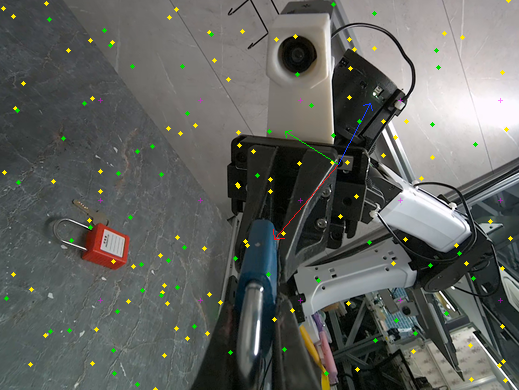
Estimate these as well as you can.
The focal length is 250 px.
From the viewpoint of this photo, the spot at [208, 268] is 0.52m away.
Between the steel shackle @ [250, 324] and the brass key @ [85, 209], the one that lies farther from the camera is the brass key.
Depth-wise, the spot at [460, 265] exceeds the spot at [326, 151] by 0.23m.
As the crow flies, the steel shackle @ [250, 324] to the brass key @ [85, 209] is 0.33m.
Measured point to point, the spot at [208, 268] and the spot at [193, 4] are 0.54m apart.
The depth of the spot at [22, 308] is 0.23m.
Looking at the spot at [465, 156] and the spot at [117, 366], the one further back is the spot at [465, 156].
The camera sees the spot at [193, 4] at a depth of 0.53m.
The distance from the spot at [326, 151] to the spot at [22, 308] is 0.29m.
